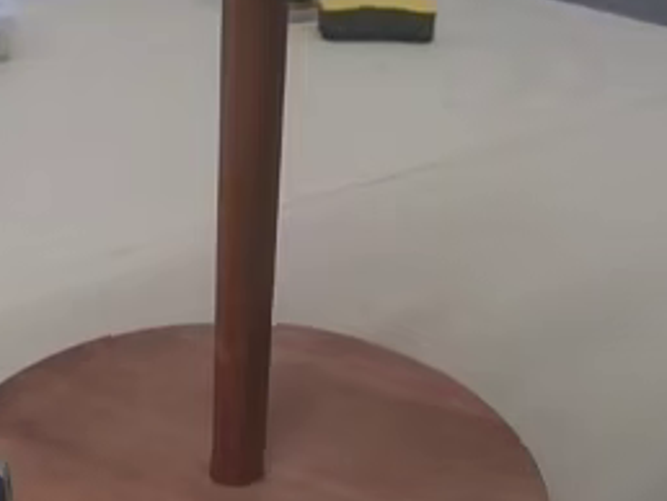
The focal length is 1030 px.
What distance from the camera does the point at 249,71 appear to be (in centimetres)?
17.7

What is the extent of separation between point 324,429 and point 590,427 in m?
0.074

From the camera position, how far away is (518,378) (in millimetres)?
285

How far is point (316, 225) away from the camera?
14.79 inches

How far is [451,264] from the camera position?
35.1 cm

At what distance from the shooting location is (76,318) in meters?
0.303

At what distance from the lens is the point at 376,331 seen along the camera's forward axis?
1.003 ft

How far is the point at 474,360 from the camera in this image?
0.960 ft

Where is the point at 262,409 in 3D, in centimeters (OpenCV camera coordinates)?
(-1.5, 3.4, 21.3)

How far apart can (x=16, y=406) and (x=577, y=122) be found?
0.349 m

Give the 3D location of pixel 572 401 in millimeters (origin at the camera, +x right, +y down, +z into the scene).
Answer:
(64, 41, 277)

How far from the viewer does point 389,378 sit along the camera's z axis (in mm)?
261

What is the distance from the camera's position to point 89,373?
253 millimetres

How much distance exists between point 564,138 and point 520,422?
0.250 metres

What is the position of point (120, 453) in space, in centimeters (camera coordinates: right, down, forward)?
(-4.8, 4.5, 22.4)
